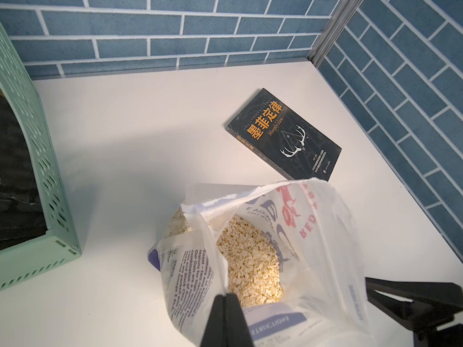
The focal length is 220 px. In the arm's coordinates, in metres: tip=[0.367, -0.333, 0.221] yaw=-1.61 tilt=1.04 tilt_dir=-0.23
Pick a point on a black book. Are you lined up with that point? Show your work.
Black book: pixel (266, 126)
Spot straight below the gripper: (174, 308)
Error right in the image ≈ 0.142 m
Error up in the image ≈ 0.288 m
Image right, in the arm's axes = (cos(yaw), sin(yaw)) = (cos(-1.61), sin(-1.61)) = (-0.039, -0.999)
Image up, in the arm's axes = (-sin(yaw), cos(yaw)) = (0.999, -0.039)
Move = error right × image right + error up × image up = 0.142 × (-0.039, -0.999) + 0.288 × (0.999, -0.039) = (0.282, -0.153) m
New position = tip + move = (0.367, -0.333) + (0.282, -0.153) = (0.649, -0.486) m
Distance to move = √(0.282² + (-0.153)²) = 0.321 m
Lined up (within 0.02 m)? 0.321 ≥ 0.02, so no
